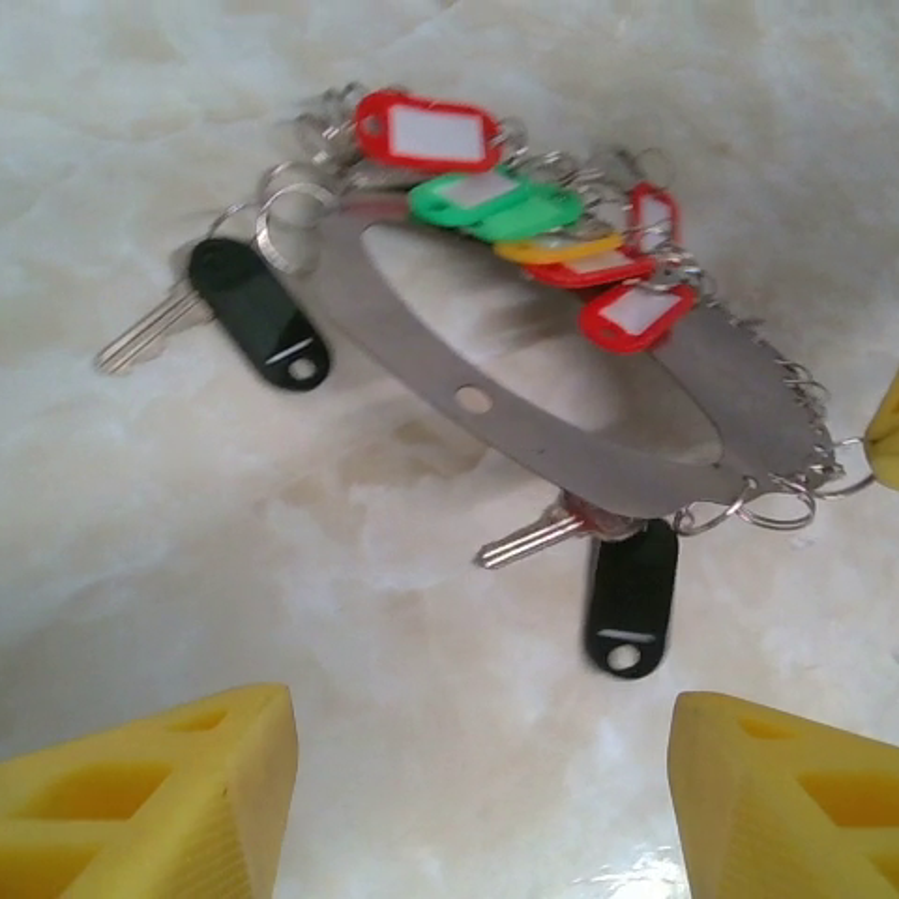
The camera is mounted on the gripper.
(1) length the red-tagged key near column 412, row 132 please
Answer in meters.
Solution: 0.045
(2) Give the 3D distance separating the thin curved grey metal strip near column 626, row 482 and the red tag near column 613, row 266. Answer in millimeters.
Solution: 76
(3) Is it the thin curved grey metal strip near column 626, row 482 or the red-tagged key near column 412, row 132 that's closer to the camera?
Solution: thin curved grey metal strip
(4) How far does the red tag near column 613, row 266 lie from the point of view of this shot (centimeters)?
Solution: 21.9
